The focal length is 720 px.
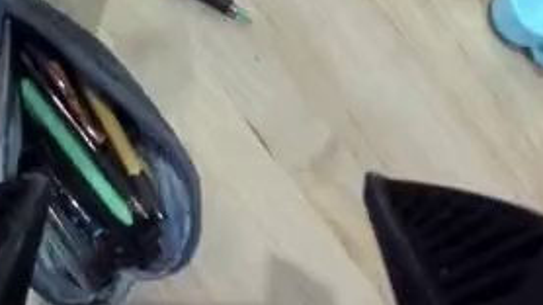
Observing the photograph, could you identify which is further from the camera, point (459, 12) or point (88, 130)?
point (459, 12)

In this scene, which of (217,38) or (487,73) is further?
(487,73)

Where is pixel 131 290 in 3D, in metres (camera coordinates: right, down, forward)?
(-0.093, 0.091, 0.468)

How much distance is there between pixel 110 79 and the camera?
407 mm

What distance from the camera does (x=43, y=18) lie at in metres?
0.400

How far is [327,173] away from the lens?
1.687ft

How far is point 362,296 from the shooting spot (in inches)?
19.91

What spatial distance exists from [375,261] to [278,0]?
200mm

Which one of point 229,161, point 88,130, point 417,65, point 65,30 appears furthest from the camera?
point 417,65

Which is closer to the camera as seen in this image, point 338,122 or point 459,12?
point 338,122

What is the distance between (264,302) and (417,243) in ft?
1.134

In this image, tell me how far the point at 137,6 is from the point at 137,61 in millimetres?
41

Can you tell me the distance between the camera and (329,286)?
0.501 meters

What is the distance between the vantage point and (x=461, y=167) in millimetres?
540

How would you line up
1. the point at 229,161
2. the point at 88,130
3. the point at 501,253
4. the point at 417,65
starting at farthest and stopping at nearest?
the point at 417,65
the point at 229,161
the point at 88,130
the point at 501,253

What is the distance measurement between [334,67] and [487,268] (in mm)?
394

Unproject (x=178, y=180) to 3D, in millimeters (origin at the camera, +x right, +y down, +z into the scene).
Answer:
(-54, 16, 407)

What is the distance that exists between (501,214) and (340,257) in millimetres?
353

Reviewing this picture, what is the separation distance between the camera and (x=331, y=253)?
505mm

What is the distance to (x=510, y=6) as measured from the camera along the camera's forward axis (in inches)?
20.97

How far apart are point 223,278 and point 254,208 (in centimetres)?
5.3

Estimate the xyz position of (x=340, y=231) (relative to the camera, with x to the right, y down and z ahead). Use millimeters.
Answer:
(47, 55, 509)

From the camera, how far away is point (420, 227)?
16.0cm
